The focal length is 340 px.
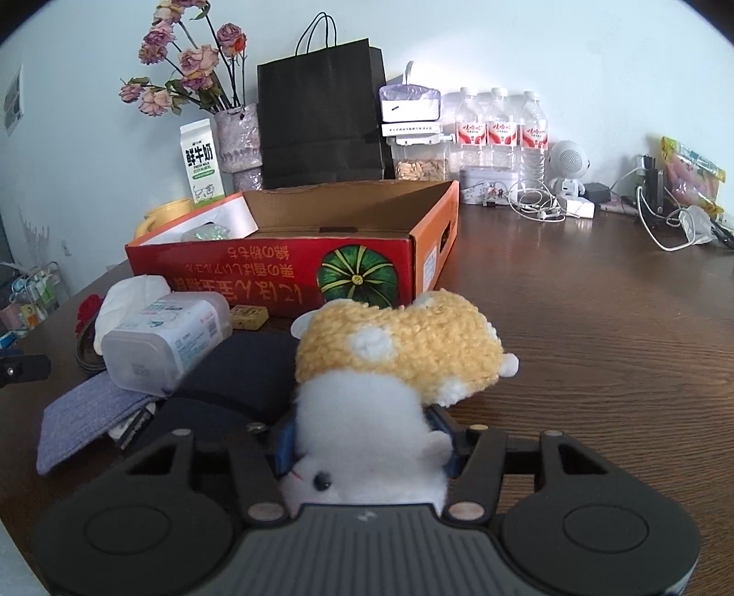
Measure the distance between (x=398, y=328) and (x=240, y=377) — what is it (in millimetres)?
90

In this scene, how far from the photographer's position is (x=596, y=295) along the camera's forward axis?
0.865ft

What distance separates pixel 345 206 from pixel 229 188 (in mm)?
422

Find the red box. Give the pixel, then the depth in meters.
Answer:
(294, 262), 0.239 meters

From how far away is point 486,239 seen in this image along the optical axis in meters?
0.397

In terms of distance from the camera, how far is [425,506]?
5.7 centimetres

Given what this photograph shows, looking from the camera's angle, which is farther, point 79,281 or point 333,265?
point 79,281

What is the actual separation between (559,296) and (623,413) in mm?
139

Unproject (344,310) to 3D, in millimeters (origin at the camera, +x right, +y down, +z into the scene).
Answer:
(-10, -9, 146)

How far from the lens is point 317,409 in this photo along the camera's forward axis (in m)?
0.115

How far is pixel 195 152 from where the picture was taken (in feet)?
1.941

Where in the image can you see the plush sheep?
(390,367)

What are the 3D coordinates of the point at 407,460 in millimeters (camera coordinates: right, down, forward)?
(12, 38, 96)

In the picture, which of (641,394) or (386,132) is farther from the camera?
(386,132)

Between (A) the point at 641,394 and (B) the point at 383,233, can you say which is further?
(B) the point at 383,233

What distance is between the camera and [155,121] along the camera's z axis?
2.411ft

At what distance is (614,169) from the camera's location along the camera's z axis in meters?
0.527

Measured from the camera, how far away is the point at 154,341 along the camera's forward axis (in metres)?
0.173

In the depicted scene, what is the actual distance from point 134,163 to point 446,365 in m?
1.202
